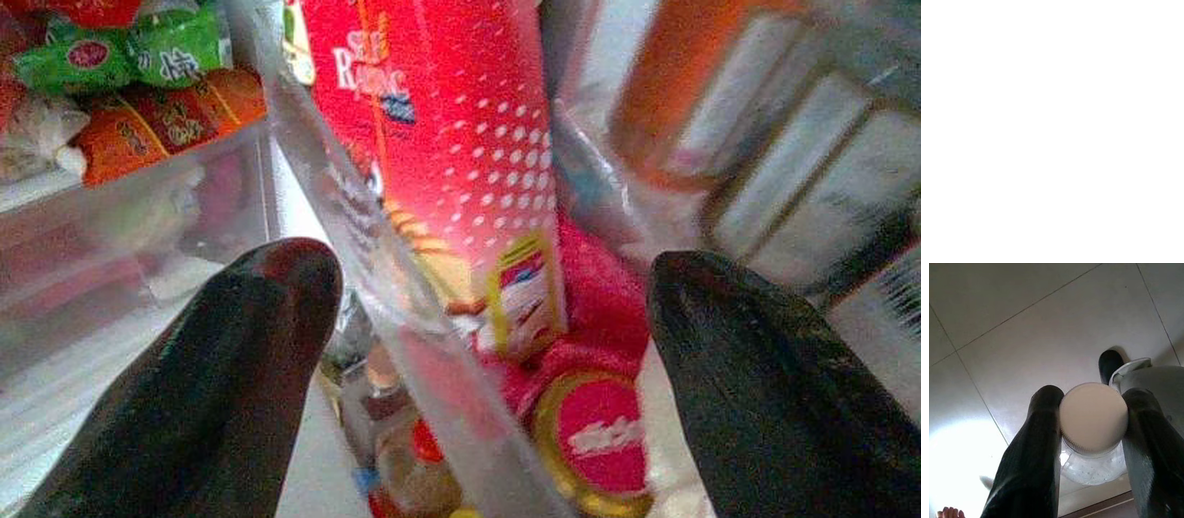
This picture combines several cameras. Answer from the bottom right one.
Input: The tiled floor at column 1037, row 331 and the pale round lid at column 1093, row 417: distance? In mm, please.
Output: ~557 mm
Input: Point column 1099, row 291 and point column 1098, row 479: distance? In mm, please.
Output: ~545 mm
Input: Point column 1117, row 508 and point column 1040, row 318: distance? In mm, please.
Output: ~639 mm
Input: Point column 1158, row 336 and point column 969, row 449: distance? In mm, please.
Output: ~689 mm
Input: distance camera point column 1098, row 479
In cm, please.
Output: ~11 cm
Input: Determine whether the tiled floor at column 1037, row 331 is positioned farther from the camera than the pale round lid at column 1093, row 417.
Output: yes
